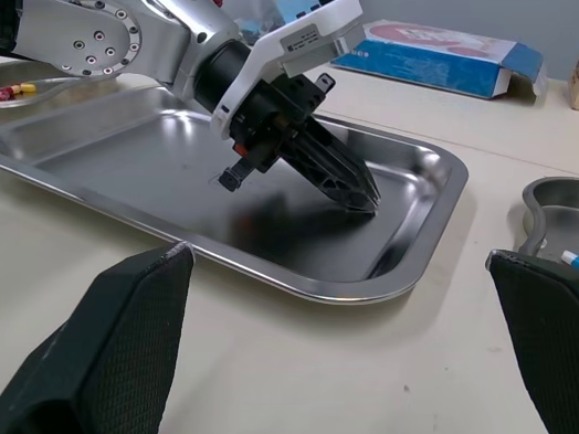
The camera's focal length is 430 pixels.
(1) How far does the point at (190, 97) lie from the point of view of this shot?
Solution: 0.283 metres
(2) Which of the two, the point at (255, 310) or the point at (570, 240), is further from the camera?
Solution: the point at (570, 240)
(3) Is the point at (335, 27) more in the foreground than the point at (486, 102)? Write 1 for yes and 0 for no.
Solution: 1
(4) Depth of the point at (406, 403) from the viewer?
Solution: 0.165 metres
(5) Where along the depth axis is the point at (385, 356), counting from the camera?
Solution: 0.185 metres
